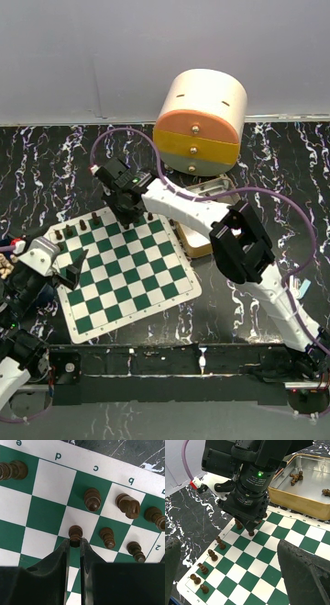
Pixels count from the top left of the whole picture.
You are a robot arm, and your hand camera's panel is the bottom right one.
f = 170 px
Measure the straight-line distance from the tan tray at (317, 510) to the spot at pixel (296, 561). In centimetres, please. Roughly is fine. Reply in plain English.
Straight-line distance, the tan tray at (317, 510) to the spot at pixel (296, 561): 35 centimetres.
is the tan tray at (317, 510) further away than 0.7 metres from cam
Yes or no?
No
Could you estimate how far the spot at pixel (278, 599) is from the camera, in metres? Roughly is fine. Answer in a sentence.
The camera sees the spot at pixel (278, 599) at a depth of 0.34 metres.
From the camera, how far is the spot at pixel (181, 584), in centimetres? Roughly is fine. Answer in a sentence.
From the viewpoint of this photo, the spot at pixel (181, 584) is 40 centimetres away.
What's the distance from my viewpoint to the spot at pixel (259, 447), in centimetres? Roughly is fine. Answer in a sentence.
Measured from the camera, the spot at pixel (259, 447) is 23 centimetres away.
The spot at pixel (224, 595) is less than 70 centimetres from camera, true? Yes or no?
Yes
